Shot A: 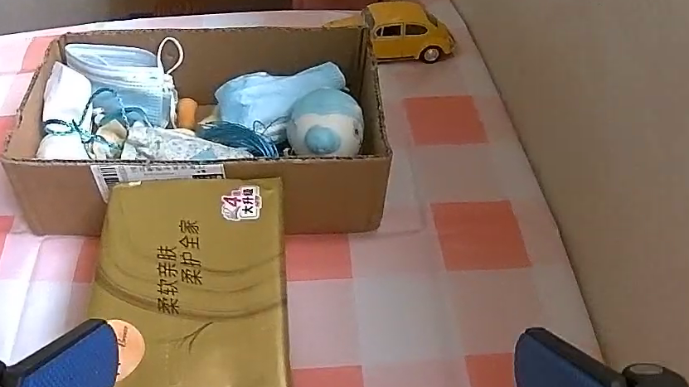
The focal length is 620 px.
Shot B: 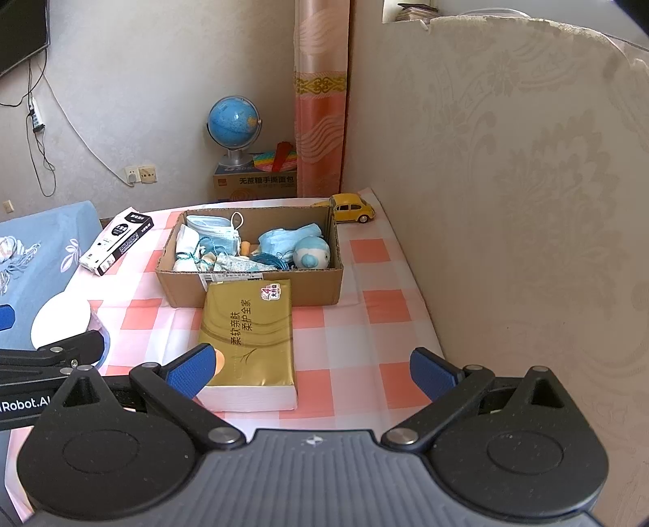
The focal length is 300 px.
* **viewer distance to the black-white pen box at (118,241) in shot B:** 0.452 metres
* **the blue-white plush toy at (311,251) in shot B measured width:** 0.045 metres
